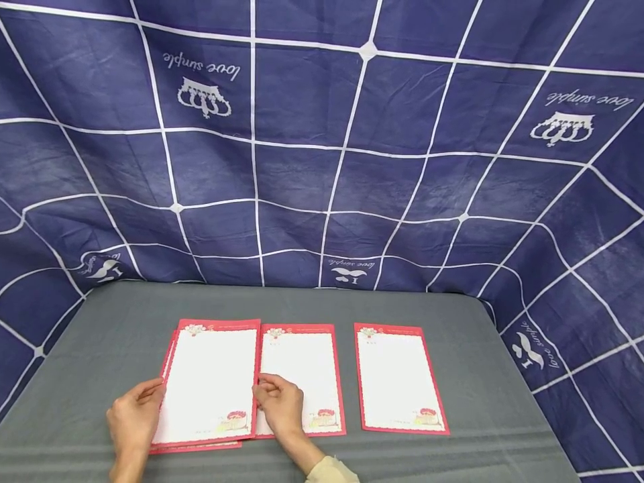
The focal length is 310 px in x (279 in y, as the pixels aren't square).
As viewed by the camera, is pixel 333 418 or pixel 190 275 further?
pixel 190 275

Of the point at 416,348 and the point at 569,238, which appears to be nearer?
the point at 569,238

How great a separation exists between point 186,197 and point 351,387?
530 mm

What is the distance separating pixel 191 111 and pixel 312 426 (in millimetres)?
641

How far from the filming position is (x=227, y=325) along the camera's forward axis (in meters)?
0.68

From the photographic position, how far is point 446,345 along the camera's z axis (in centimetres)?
73.1

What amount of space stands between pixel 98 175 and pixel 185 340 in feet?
1.25

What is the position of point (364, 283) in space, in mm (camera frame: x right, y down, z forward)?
(114, 125, 823)

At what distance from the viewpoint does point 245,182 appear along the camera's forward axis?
1.988 ft

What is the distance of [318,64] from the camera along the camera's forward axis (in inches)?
16.78

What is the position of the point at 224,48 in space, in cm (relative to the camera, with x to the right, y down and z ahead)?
(-12.8, -28.3, 40.7)

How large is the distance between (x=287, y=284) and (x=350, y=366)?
28.9 centimetres

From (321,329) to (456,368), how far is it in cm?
31.7

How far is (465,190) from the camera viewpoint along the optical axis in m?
0.63

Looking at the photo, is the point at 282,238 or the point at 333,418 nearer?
the point at 333,418

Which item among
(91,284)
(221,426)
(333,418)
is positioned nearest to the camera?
(221,426)

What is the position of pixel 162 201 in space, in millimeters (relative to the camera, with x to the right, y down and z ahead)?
(-292, -82, 566)

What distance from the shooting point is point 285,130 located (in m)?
0.50

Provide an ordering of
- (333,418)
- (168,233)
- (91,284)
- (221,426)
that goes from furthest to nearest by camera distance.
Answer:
(91,284)
(168,233)
(333,418)
(221,426)

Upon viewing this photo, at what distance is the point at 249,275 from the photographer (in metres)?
0.78

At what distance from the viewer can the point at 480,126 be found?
539mm

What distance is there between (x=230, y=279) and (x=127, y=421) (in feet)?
1.26

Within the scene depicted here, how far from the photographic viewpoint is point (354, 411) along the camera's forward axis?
59.4 cm
